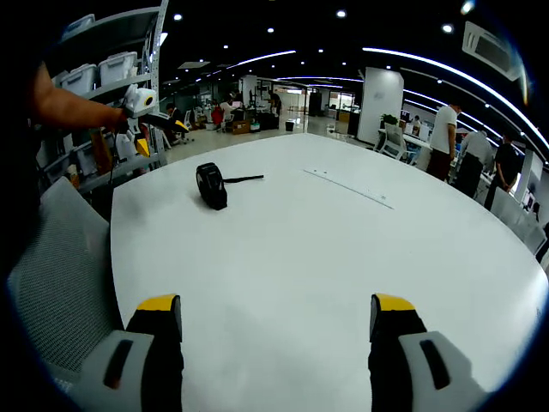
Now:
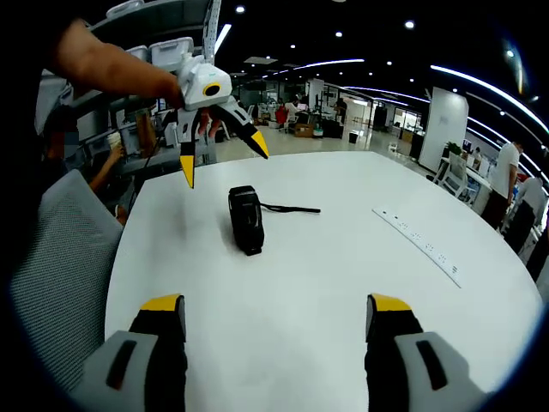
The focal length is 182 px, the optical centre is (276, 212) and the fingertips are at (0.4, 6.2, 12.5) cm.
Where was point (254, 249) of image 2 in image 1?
[222, 203]
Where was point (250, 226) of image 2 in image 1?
[216, 187]
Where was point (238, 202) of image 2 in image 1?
[205, 173]
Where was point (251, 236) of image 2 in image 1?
[218, 195]
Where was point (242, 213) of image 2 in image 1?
[209, 179]
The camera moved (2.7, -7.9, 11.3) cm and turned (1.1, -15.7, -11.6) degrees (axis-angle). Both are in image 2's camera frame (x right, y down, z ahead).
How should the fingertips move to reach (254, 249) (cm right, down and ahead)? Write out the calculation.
Match in image 1: (222, 203)
Lens distortion: small
With the camera's turn undone = (222, 203) rotated by (-1.1, 15.7, 11.6) degrees = (275, 201)
Disparity in y = 201 − 249 = -48 px
Pixels from centre = 201 − 212 = -11 px
Depth = (focal length × move down − pixels from centre × move ahead) / disparity = (182 × (-7.9) − (-11) × 11.3) / (-48) = (-1437.8 − (-124.3)) / (-48) = -1313.5 / (-48) = 27.4 cm
Right of the camera = (x − centre x) × depth / focal length = (254 − 276) × 27.4 / 182 = -3.3 cm
Down from the camera = (y − centre y) × depth / focal length = (249 − 212) × 27.4 / 182 = 5.6 cm
Offset = (right, down, depth) − fingertips = (-3.3, 5.6, 27.4) − (0.4, 6.2, 12.5) = (-3.7, -0.6, 14.9) cm
Between the fingers? no
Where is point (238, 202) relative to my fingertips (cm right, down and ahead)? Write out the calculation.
Match in image 1: (205, 173)
Lens distortion: too large to triangulate
Estimated depth ≈ 26.5 cm
Right of the camera ≈ -5.8 cm
Down from the camera ≈ -1.5 cm
Offset = (right, down, depth) − fingertips = (-5.8, -1.5, 26.5) − (0.4, 6.2, 12.5) = (-6.2, -7.7, 14.0) cm
Between the fingers? no
